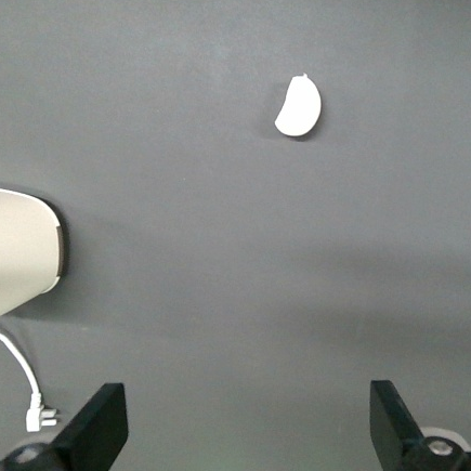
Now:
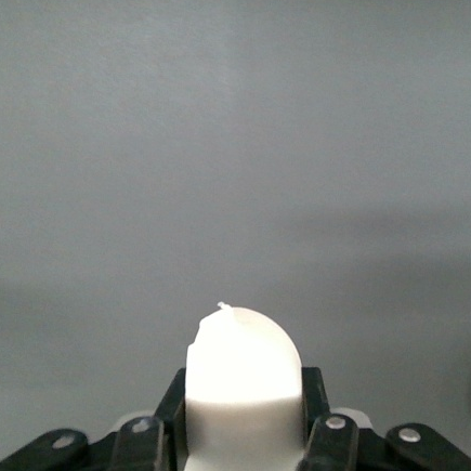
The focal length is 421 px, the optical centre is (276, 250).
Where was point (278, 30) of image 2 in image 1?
[462, 39]
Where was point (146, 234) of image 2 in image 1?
[286, 207]
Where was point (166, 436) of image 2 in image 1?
on the gripper
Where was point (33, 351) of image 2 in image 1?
[147, 298]
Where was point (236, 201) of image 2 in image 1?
[380, 192]
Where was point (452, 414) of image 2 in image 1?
out of view
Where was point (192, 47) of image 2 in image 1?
[376, 40]
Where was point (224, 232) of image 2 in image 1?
[361, 219]
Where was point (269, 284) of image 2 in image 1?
[390, 276]
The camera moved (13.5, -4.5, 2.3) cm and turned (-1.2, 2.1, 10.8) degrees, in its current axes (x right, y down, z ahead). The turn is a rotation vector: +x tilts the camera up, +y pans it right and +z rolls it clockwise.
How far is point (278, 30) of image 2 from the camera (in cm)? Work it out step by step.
In image 1: (462, 39)
Lens distortion: small
Without the rotation = (462, 39) rotated by (1.2, -2.1, -10.8) degrees = (403, 1)
Shift in x = 403 - 278 = 125 px
Pixels from centre = 403 - 276 = 127 px
Depth = (focal length × move right - pixels from centre × move ahead) / shift = (421 × 13.5 - 127 × 2.3) / 125 = (5683.5 - 292.1) / 125 = 5391.4 / 125 = 43.1 cm
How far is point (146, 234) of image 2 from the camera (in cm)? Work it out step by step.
In image 1: (286, 207)
Lens distortion: small
Without the rotation = (286, 207) rotated by (1.2, -2.1, -10.8) degrees = (262, 198)
Shift in x = 262 - 146 = 116 px
Pixels from centre = 262 - 276 = -14 px
Depth = (focal length × move right - pixels from centre × move ahead) / shift = (421 × 13.5 - (-14) × 2.3) / 116 = (5683.5 - (-32.2)) / 116 = 5715.7 / 116 = 49.3 cm
